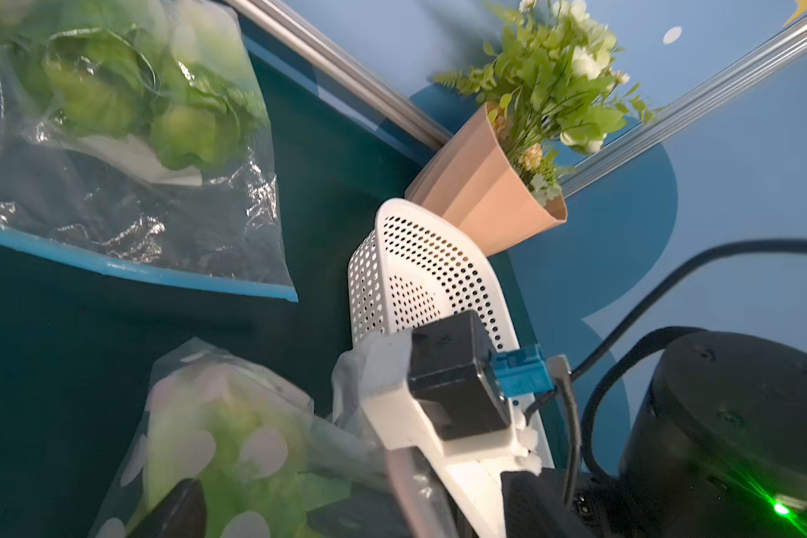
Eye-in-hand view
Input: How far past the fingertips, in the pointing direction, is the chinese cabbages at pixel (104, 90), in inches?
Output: 9.6 inches
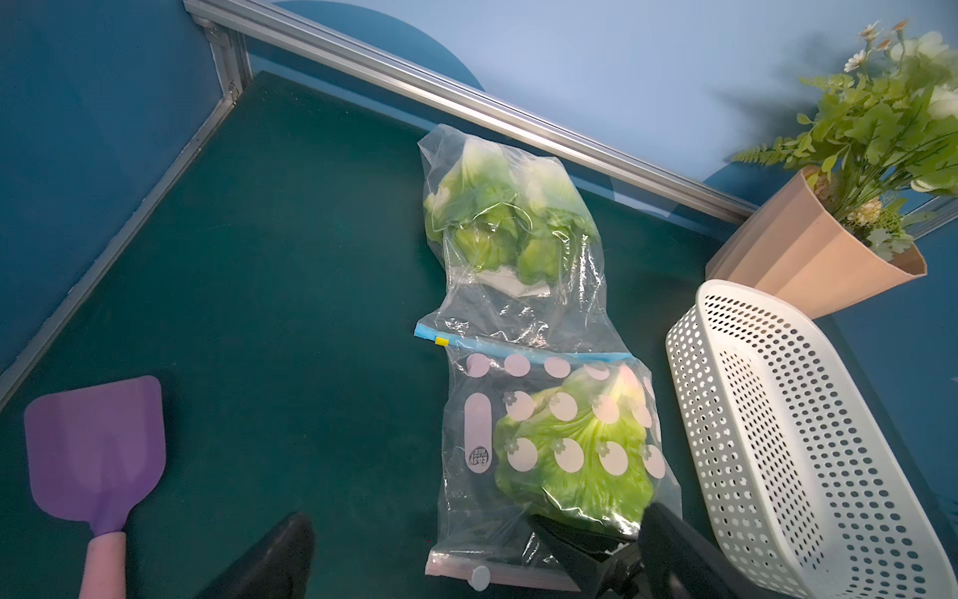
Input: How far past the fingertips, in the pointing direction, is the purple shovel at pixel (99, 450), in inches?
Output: 4.4 inches
